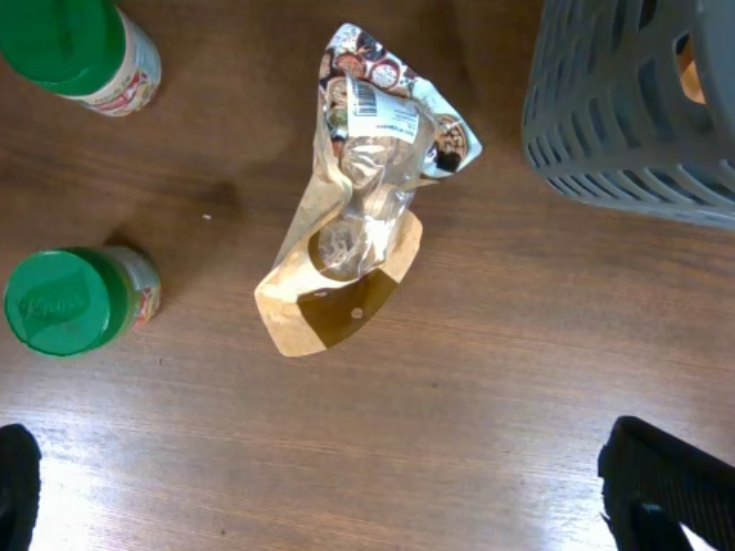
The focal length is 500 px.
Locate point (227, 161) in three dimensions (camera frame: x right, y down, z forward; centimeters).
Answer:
(-10.3, -8.4, 36.1)

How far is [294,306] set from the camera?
0.321 m

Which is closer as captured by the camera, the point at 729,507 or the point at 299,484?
the point at 729,507

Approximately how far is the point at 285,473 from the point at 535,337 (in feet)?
0.714

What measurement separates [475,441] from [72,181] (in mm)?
362

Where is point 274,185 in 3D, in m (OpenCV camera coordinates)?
(-0.068, -0.066, 0.363)

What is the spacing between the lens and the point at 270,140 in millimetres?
360

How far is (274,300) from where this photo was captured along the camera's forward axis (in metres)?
0.306

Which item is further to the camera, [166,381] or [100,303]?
[166,381]

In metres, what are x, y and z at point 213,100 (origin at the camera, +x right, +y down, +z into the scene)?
(-0.112, -0.128, 0.358)

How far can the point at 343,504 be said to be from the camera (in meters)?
0.386

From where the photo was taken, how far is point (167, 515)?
385mm

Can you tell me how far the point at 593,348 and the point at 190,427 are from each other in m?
0.312

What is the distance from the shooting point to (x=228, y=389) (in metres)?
0.377

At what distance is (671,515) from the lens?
77mm

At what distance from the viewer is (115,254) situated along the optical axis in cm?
32.4

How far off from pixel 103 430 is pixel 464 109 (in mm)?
367

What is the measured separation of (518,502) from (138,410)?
0.994 feet

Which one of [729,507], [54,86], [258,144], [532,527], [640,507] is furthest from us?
[532,527]

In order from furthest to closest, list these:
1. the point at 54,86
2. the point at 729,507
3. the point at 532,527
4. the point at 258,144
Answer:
1. the point at 532,527
2. the point at 258,144
3. the point at 54,86
4. the point at 729,507

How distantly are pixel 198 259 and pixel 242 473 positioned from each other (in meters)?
0.170

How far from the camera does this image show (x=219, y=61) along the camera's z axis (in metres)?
0.355

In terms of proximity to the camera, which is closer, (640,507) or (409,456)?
(640,507)
